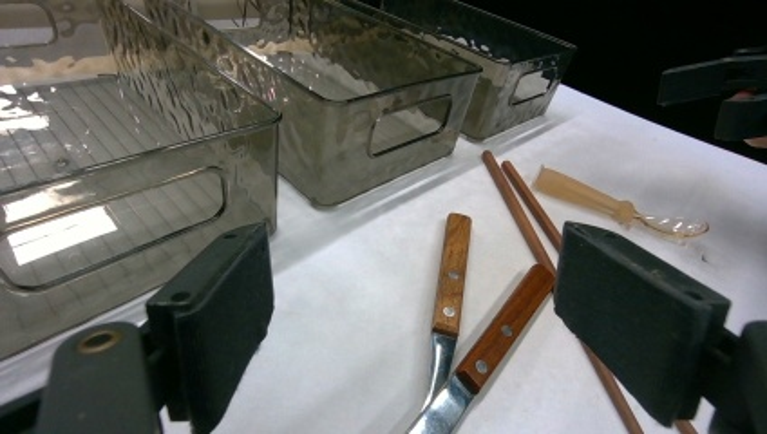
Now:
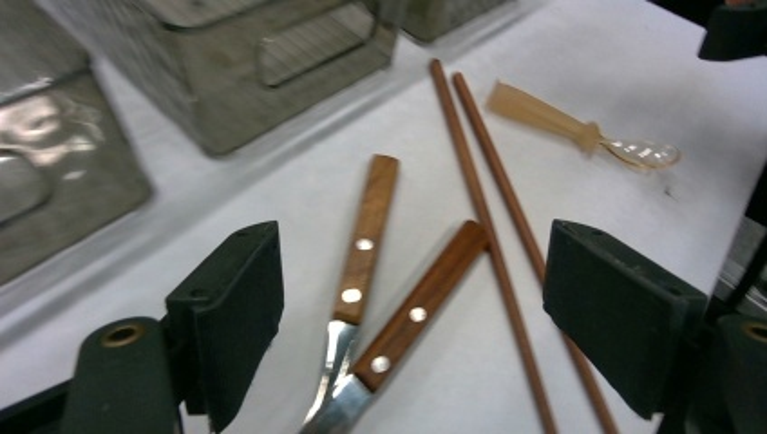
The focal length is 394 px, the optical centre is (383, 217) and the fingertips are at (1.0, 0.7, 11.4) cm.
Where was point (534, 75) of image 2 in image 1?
[569, 167]
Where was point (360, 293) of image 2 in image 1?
[456, 311]
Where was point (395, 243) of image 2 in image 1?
[475, 281]
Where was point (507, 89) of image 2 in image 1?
[551, 173]
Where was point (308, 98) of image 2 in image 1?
[393, 171]
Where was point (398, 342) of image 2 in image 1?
[494, 351]
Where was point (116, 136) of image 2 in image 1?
[274, 175]
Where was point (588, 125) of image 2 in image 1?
[624, 202]
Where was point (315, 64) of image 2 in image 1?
[405, 143]
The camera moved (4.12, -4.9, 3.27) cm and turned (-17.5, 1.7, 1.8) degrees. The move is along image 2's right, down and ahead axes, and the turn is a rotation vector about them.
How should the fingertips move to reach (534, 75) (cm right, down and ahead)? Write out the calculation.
In image 1: (569, 167)
Lens distortion: small
Corrected for the turn = (569, 167) rotated by (17.5, -1.7, -1.8) degrees = (568, 31)
Shift in y = 31 − 75 = -44 px
Pixels from centre = 31 − 217 = -186 px
Depth = (focal length × move down − pixels from centre × move ahead) / shift = (394 × (-4.9) − (-186) × 3.27) / (-44) = (-1930.6 − (-608.22)) / (-44) = -1322.38 / (-44) = 30.1 cm
Right of the camera = (x − centre x) × depth / focal length = (534 − 383) × 30.1 / 394 = 11.5 cm
Down from the camera = (y − centre y) × depth / focal length = (75 − 217) × 30.1 / 394 = -10.8 cm
From the fingertips = (right, down, depth) − fingertips = (11.5, -10.8, 30.1) − (1.0, 0.7, 11.4) = (10.5, -11.5, 18.7) cm
Between the fingers? no
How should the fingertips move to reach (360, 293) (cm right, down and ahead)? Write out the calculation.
In image 1: (456, 311)
Lens distortion: small
Corrected for the turn = (456, 311) rotated by (17.5, -1.7, -1.8) degrees = (443, 187)
Shift in y = 187 − 293 = -106 px
Pixels from centre = 187 − 217 = -30 px
Depth = (focal length × move down − pixels from centre × move ahead) / shift = (394 × (-4.9) − (-30) × 3.27) / (-106) = (-1930.6 − (-98.1)) / (-106) = -1832.5 / (-106) = 17.3 cm
Right of the camera = (x − centre x) × depth / focal length = (360 − 383) × 17.3 / 394 = -1.0 cm
Down from the camera = (y − centre y) × depth / focal length = (293 − 217) × 17.3 / 394 = 3.3 cm
From the fingertips = (right, down, depth) − fingertips = (-1.0, 3.3, 17.3) − (1.0, 0.7, 11.4) = (-2.0, 2.6, 5.9) cm
Between the fingers? no
